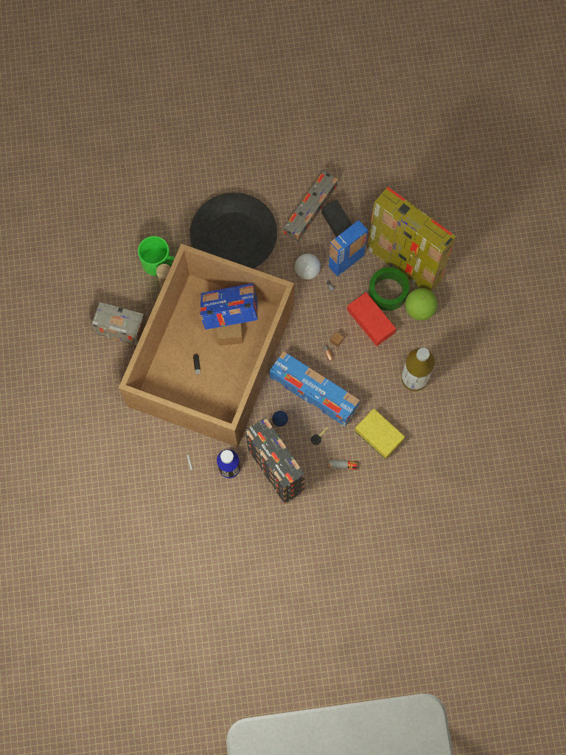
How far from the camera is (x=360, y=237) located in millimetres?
2994

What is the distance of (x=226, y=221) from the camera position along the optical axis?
3.171m

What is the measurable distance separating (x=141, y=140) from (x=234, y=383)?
737 millimetres

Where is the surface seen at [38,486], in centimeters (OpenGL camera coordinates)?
(-60.8, -27.1, -297.3)

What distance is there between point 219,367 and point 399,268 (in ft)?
1.754

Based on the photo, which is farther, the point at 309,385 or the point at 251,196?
the point at 251,196

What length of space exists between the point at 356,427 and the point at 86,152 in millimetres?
1057

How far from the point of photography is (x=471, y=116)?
325.9cm

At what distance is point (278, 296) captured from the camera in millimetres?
3028

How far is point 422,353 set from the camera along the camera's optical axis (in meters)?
2.851

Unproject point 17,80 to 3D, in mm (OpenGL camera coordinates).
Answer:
(-735, 820, -3302)

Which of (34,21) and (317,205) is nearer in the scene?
(317,205)

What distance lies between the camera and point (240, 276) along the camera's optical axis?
300.0cm

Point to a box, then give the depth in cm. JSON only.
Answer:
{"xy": [348, 248], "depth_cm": 299.0}

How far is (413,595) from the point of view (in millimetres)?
2888

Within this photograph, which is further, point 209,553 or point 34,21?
point 34,21

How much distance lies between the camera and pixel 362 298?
3.070 metres

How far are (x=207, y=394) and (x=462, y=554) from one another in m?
0.750

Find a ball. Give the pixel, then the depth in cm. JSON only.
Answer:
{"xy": [307, 266], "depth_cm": 306.7}
